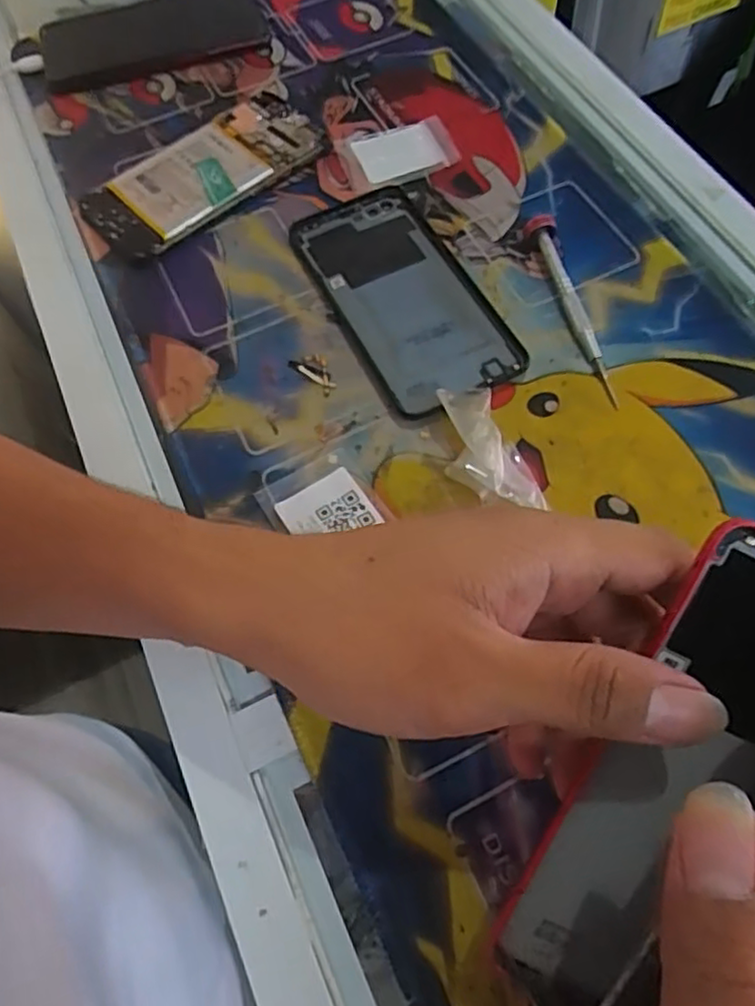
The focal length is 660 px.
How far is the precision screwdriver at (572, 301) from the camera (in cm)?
35.0
